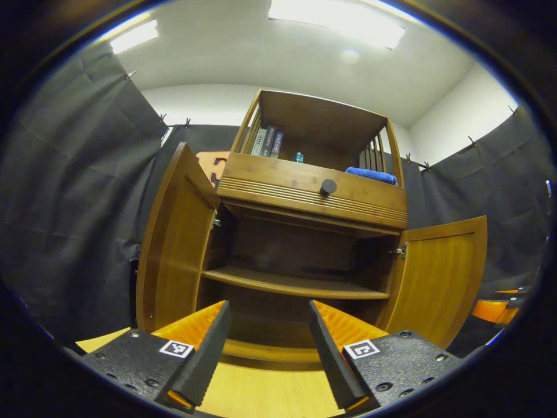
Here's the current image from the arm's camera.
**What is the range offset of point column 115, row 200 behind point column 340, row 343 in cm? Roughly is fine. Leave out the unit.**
64

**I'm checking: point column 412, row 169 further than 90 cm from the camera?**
yep

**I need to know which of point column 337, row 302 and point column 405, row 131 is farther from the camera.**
point column 405, row 131

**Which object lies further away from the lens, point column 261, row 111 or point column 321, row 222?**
point column 261, row 111

